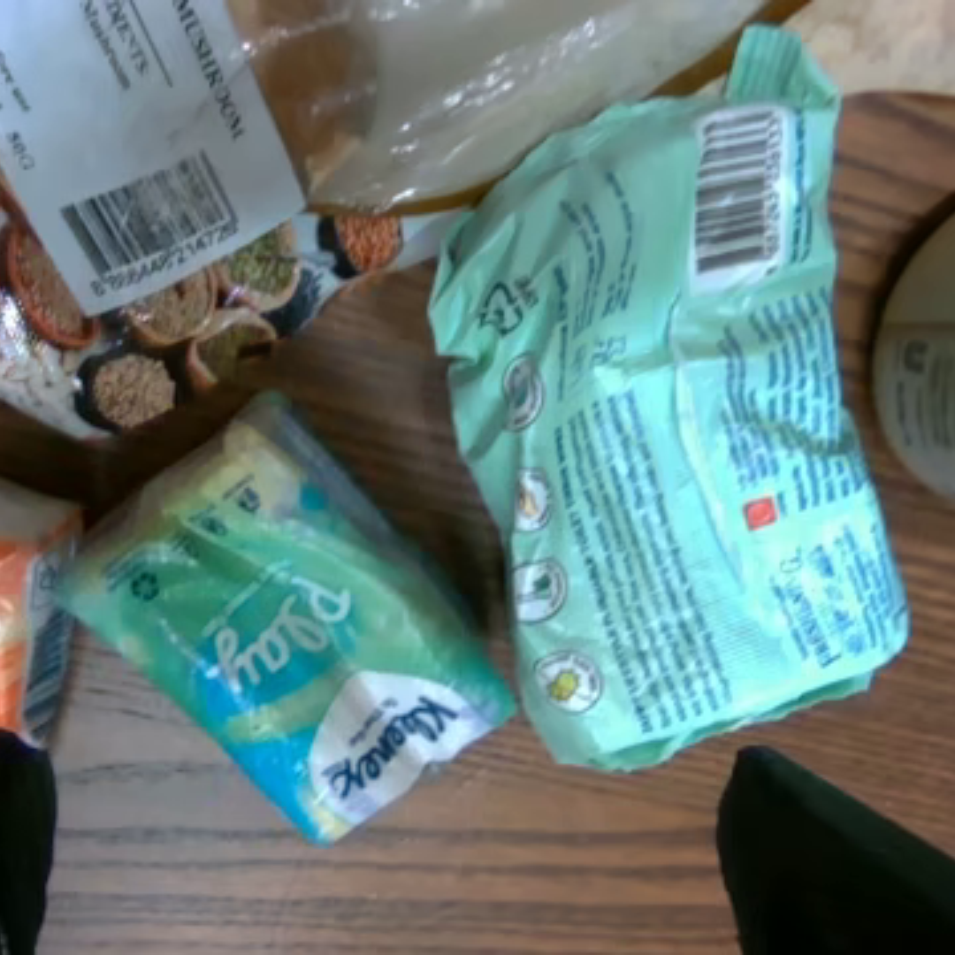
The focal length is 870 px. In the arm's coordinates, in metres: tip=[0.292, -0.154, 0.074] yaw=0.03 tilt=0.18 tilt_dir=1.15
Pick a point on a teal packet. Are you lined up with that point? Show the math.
Teal packet: pixel (637, 263)
Where the gripper would land: (348, 576)
Gap right in the image ≈ 0.047 m
Gap up in the image ≈ 0.054 m
Image right, in the arm's axes = (cos(yaw), sin(yaw)) = (cos(0.03), sin(0.03)) = (1.000, 0.030)
Image up, in the arm's axes = (-sin(yaw), cos(yaw)) = (-0.030, 1.000)
Move = gap right × image right + gap up × image up = 0.047 × (1.000, 0.030) + 0.054 × (-0.030, 1.000) = (0.045, 0.055) m
Target = tip + move = (0.292, -0.154) + (0.045, 0.055) = (0.337, -0.099) m
Length of the move = √(0.045² + 0.055²) = 0.071 m
Lined up (within 0.02 m)? 0.071 ≥ 0.02, so no
